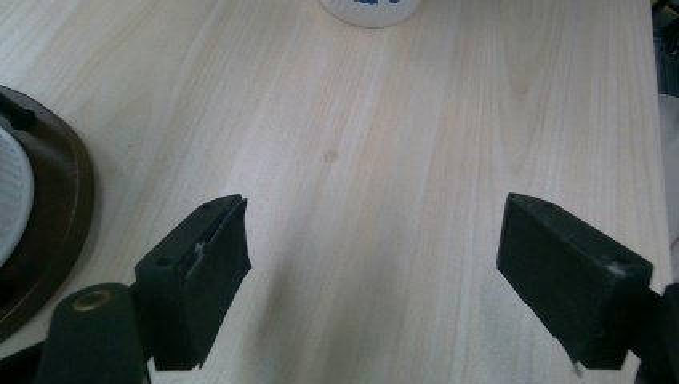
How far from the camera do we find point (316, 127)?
15.6 centimetres

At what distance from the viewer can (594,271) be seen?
0.06 m

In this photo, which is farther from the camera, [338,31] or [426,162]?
[338,31]

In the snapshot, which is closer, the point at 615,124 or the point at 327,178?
the point at 327,178

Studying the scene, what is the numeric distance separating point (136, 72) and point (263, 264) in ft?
0.35

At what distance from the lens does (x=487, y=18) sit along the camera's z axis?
0.19m

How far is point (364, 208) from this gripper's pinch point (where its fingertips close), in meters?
0.03

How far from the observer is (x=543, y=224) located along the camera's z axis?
7.5 centimetres

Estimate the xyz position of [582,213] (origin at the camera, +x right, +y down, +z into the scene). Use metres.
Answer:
(0.106, 0.009, 0.150)

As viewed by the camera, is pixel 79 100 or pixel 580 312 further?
pixel 79 100

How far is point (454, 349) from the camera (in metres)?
0.13

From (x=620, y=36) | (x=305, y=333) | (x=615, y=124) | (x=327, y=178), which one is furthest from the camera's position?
(x=620, y=36)

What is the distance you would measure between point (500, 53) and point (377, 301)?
0.464 ft

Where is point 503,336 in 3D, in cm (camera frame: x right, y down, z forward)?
(6.2, 5.4, 13.0)

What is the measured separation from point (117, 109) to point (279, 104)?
70 mm

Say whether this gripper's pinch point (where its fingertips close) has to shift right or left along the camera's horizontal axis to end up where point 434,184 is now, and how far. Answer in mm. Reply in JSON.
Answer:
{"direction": "right", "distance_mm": 31}

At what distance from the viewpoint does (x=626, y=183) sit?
0.16 m

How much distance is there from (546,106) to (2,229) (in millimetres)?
225

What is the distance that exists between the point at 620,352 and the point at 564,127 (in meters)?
0.13

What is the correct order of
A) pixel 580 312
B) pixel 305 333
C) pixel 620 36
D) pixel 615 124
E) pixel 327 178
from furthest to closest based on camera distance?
pixel 620 36
pixel 615 124
pixel 327 178
pixel 305 333
pixel 580 312

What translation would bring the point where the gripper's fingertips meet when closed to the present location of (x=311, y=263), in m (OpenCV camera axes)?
(-0.021, 0.020, 0.021)

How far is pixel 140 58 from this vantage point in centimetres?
16.1

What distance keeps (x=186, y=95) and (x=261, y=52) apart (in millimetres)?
41

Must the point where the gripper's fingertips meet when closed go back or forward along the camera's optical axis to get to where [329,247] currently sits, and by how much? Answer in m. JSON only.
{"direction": "forward", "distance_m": 0.024}

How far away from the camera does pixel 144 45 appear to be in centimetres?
16.3

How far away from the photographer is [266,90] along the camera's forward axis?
160mm

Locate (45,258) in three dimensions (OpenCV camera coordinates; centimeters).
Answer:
(-10.0, 2.2, 11.7)
